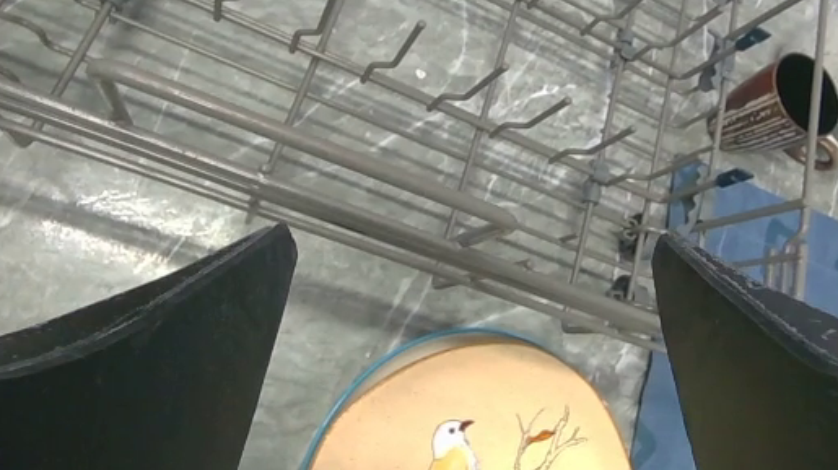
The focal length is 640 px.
Operator: Looking at the image, is the dark mug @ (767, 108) to the left or to the right of the gripper's fingertips?
A) right
B) left
Robot: A
Operator: Which way must the dark mug move to reach the rack @ (485, 130), left or right?
A) left
B) right
Robot: A
Operator: Is it more than 40 centimetres in a straight line from the gripper's fingertips to the tan floral plate @ (474, 444)?
A) Yes
B) No
Robot: B
Operator: To reach the tan floral plate @ (474, 444), which vertical direction in the picture must the dark mug travel?
A) up
B) down
Robot: B
Operator: Up or down in the image: which way must the tan floral plate @ (474, 444) move to reach the rack @ (485, 130)?
A) down
B) up
Robot: B
